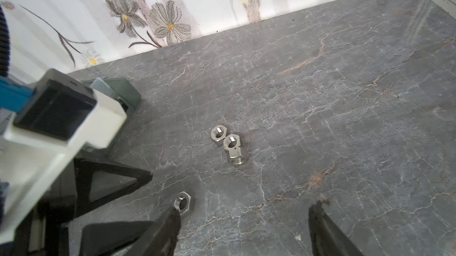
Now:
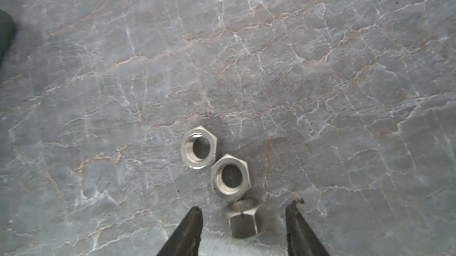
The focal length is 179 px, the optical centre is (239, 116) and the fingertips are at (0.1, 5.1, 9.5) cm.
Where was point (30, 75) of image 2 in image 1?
[143, 117]
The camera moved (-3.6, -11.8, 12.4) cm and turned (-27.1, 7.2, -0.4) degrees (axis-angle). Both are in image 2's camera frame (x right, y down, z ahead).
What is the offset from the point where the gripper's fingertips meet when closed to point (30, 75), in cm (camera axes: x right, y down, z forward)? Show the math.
In image 1: (143, 117)
Lens distortion: small
With the camera's turn undone = (143, 117) rotated by (27.1, -7.2, 0.4) degrees = (97, 20)
Parallax in x = 97 − 30 = 67 px
Pixels from centre = 97 − 239 = -142 px
Depth = (focal length × move right − pixels from centre × move ahead) / parallax = (179 × (-3.6) − (-142) × 12.4) / 67 = (-644.4 − (-1760.8)) / 67 = 1116.4 / 67 = 16.7 cm
Right of the camera ≈ -19.5 cm
Down from the camera ≈ -3.6 cm
Offset = (right, down, depth) − fingertips = (-19.5, -3.6, 16.7) − (0.1, 5.1, 9.5) = (-19.6, -8.7, 7.2) cm
Between the fingers? no
